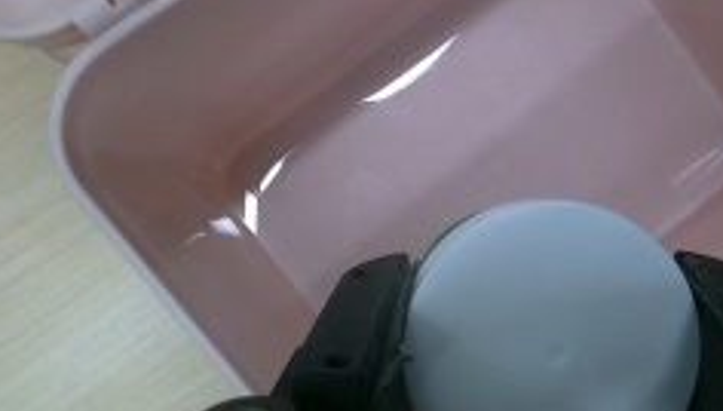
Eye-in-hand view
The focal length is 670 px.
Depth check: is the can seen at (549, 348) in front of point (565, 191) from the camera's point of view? yes
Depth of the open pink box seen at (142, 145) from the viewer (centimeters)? roughly 22.5 centimeters
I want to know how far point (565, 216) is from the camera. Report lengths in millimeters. roughly 83 millimeters
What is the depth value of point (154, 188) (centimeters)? roughly 22.5 centimeters
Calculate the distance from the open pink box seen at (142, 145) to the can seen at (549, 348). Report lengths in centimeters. roughly 17.4 centimeters
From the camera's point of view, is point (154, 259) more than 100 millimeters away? yes
